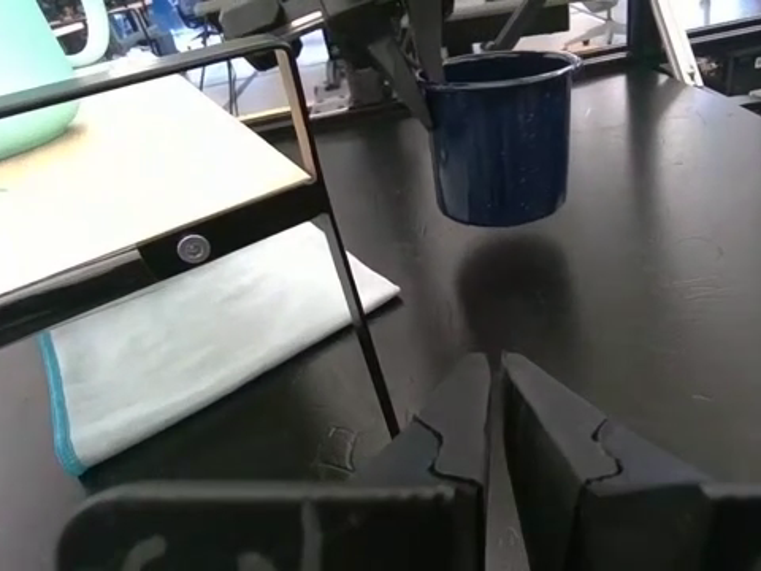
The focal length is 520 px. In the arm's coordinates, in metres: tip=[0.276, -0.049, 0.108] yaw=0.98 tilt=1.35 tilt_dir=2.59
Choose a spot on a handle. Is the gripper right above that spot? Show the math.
Handle: pixel (97, 29)
Where the gripper would land: below the image
Error right in the image: about -0.179 m
Error up in the image: about 0.205 m
Image right, in the arm's axes = (cos(yaw), sin(yaw)) = (cos(0.98), sin(0.98)) = (0.557, 0.830)
Image up, in the arm's axes = (-sin(yaw), cos(yaw)) = (-0.830, 0.557)
Move = error right * image right + error up * image up = -0.179 * (0.557, 0.830) + 0.205 * (-0.830, 0.557) = (-0.270, -0.034) m
Goal = tip + move = (0.276, -0.049) + (-0.270, -0.034) = (0.006, -0.083) m
Length of the move = sqrt((-0.270)^2 + (-0.034)^2) = 0.272 m
Lined up (within 0.02 m)? 0.272 >= 0.02, so no
